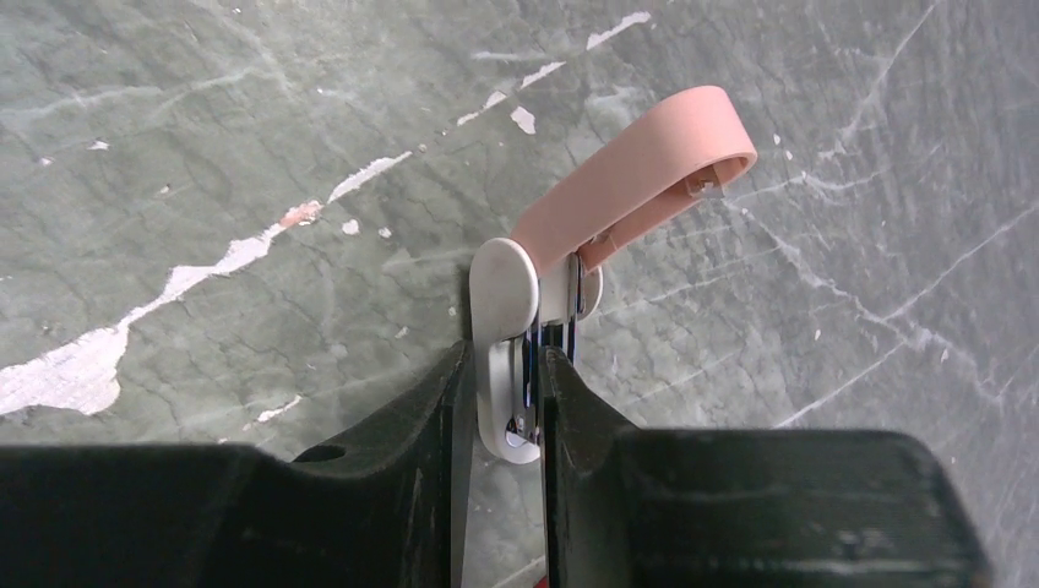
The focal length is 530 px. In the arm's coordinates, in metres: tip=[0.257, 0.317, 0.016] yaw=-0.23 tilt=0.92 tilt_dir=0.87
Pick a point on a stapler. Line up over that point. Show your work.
Stapler: pixel (506, 305)
Spot straight below the gripper: (508, 358)
Offset right in the picture ≈ -0.005 m
Offset up in the picture ≈ 0.015 m
Picture right, in the arm's axes = (cos(yaw), sin(yaw)) = (cos(-0.23), sin(-0.23)) = (0.974, -0.228)
Picture up, in the arm's axes = (-sin(yaw), cos(yaw)) = (0.228, 0.974)
Move = offset right · picture right + offset up · picture up = -0.005 · (0.974, -0.228) + 0.015 · (0.228, 0.974) = (-0.001, 0.016) m
Target = tip + move = (0.257, 0.317) + (-0.001, 0.016) = (0.256, 0.333) m
Length of the move = √((-0.001)² + 0.016²) = 0.016 m
Lined up already (within 0.02 m)? 0.016 < 0.02, so yes
